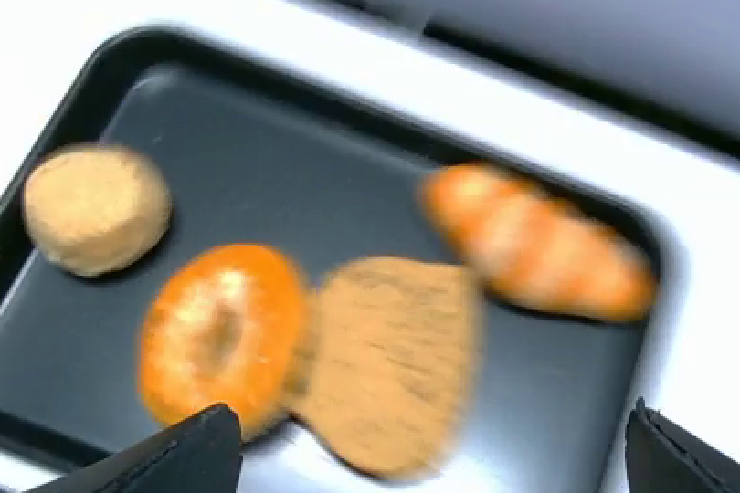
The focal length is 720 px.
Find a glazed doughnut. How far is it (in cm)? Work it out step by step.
Position in the image: (225, 324)
Edge pixels: (145, 321), (297, 352)
Span in the image = √((297 - 145)² + (352 - 321)²) = 155 px
Actual span ≈ 7.8 cm
Distance from the camera = focal length · actual span / span in the image = 720 · 7.8 / 155 = 36.2 cm
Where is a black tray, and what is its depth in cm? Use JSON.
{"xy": [26, 347], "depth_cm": 36.6}
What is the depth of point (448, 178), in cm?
39.2
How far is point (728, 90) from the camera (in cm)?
42.0
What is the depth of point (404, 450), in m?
0.353
